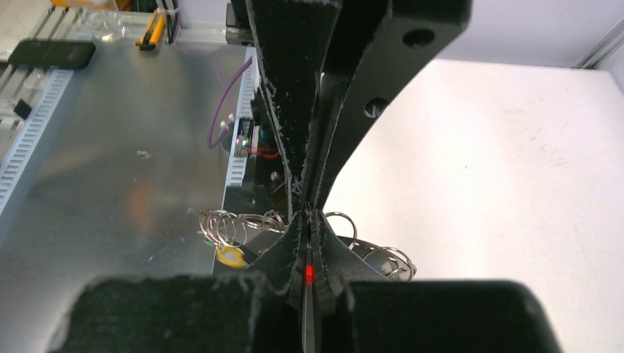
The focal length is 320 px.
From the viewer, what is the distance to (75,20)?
2.302 ft

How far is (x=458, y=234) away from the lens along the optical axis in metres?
0.53

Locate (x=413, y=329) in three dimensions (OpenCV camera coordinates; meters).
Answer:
(0.010, 0.014, 0.030)

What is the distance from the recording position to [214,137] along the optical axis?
0.58 meters

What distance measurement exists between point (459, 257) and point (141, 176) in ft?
1.78

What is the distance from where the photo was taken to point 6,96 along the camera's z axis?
1.947 feet

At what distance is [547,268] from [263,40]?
1.995ft

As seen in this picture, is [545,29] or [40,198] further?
[545,29]

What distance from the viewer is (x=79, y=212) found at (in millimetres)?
500

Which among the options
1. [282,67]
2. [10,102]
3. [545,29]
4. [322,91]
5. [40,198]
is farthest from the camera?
[545,29]

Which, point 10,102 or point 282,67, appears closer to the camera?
point 282,67

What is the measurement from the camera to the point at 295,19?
0.249 feet

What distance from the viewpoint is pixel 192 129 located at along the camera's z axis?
589mm

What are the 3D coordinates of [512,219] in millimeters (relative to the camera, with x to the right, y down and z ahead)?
(346, 70, 546)

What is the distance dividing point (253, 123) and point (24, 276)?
0.41 m

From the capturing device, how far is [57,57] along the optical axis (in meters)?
0.63

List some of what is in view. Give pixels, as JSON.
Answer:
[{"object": "keys", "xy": [230, 255]}]

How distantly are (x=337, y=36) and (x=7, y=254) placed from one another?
1.993ft
